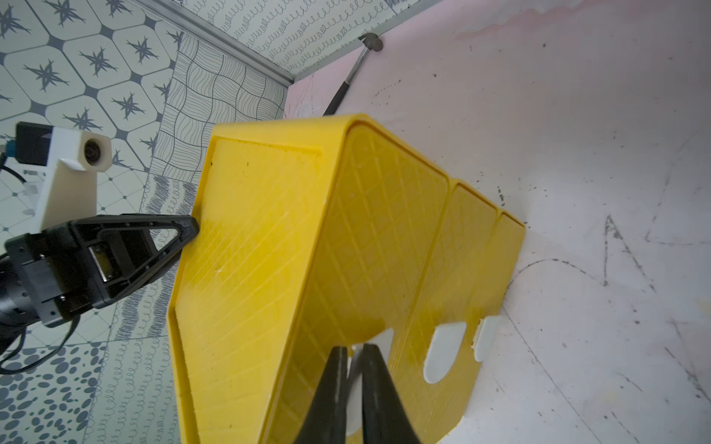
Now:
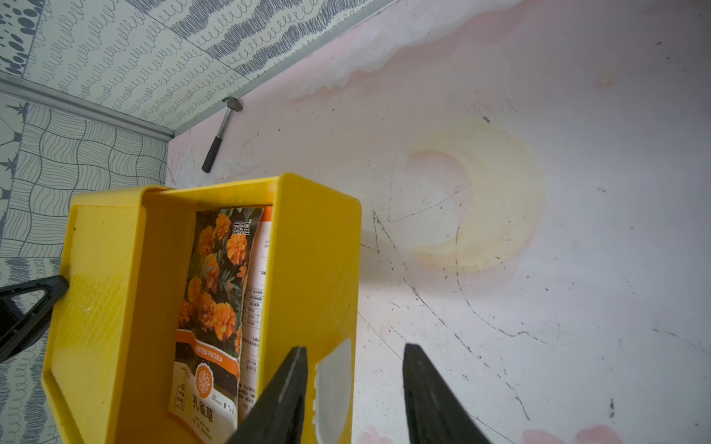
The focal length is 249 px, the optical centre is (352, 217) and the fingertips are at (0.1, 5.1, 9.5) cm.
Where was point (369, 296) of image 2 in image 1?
[567, 345]
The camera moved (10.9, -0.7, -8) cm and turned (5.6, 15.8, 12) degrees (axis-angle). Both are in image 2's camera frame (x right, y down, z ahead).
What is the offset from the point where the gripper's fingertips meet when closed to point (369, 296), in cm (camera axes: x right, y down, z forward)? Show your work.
Same point in image 1: (567, 345)
Lens distortion: small
Corrected for the turn = (567, 345) rotated by (-5.6, -15.8, -12) degrees = (494, 315)
Disparity in x = 494 - 369 = 125 px
Pixels from centre = 494 - 352 = 142 px
Depth = (focal length * move right - pixels from centre * move ahead) / disparity = (249 * 10.9 - 142 * (-8)) / 125 = (2714.1 - (-1136)) / 125 = 3850.1 / 125 = 30.8 cm
Right of the camera ~ 2.1 cm
Down from the camera ~ 9.1 cm
From the fingertips = (right, down, depth) - fingertips = (2.1, 9.1, 30.8) - (0.1, 5.1, 9.5) = (2.0, 4.0, 21.3) cm
Is that point where the fingertips would close? no
